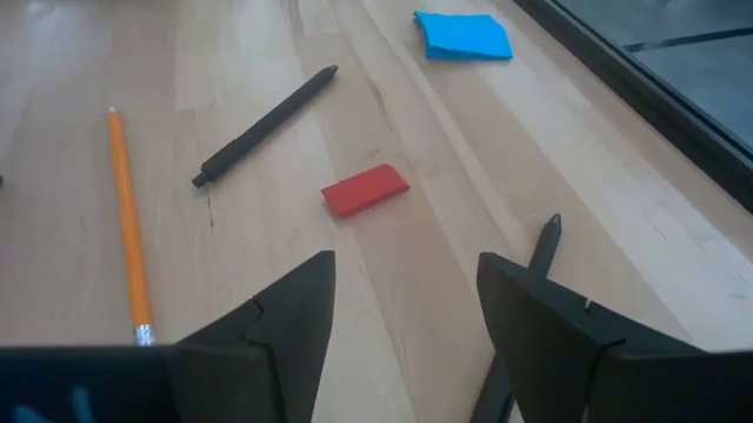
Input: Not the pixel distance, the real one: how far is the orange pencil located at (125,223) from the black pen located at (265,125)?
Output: Approximately 3.9 inches.
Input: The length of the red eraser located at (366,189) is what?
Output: Approximately 1.9 inches.
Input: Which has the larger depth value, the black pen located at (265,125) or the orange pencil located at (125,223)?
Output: The black pen.
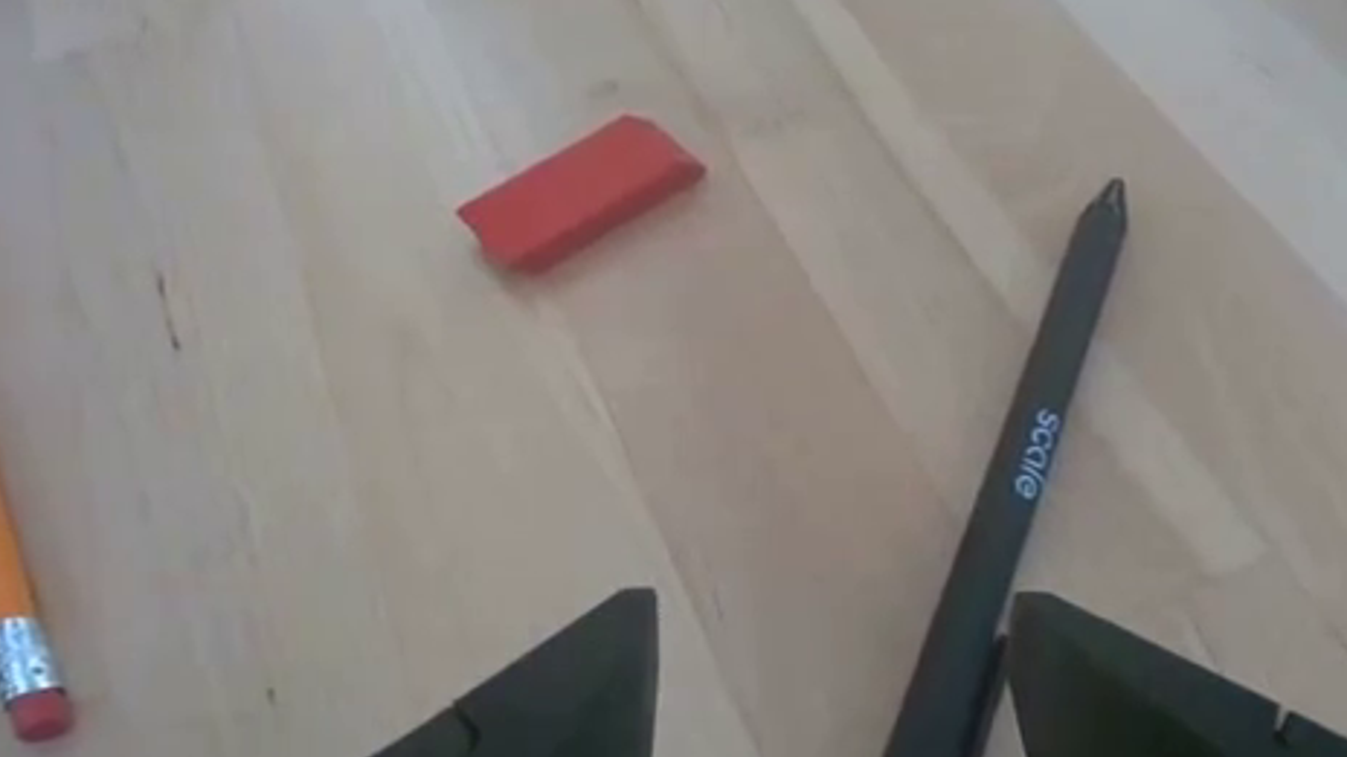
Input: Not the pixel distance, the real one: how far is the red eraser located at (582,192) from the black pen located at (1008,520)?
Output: Approximately 4.3 inches.
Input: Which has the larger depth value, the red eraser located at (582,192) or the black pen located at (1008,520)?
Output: The red eraser.
